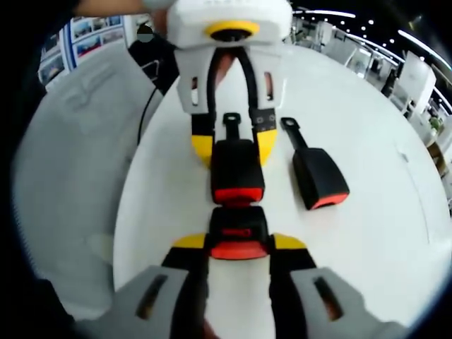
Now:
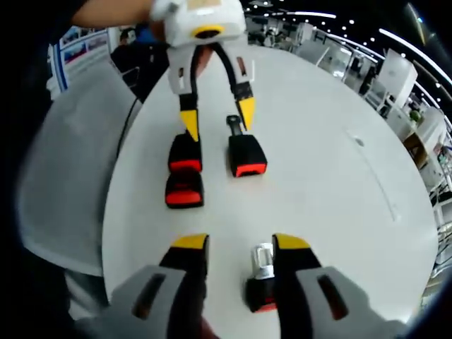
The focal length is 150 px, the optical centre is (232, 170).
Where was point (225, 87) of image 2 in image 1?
hidden
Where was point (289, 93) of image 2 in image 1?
[336, 96]
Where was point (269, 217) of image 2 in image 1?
[344, 260]
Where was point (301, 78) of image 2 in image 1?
[339, 80]
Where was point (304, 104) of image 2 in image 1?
[354, 110]
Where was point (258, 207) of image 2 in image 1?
[335, 249]
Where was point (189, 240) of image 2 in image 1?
on the gripper
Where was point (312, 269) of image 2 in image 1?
on the gripper
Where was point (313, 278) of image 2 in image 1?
on the gripper
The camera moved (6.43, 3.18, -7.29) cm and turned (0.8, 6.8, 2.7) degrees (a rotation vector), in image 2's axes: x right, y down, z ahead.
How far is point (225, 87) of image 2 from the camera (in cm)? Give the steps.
Match in image 1: hidden, so can't triangulate
Depth by eye ≈ 40.8 cm
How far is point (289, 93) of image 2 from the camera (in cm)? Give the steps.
Match in image 1: (336, 96)
Lens distortion: too large to triangulate
Depth by eye ≈ 42.5 cm
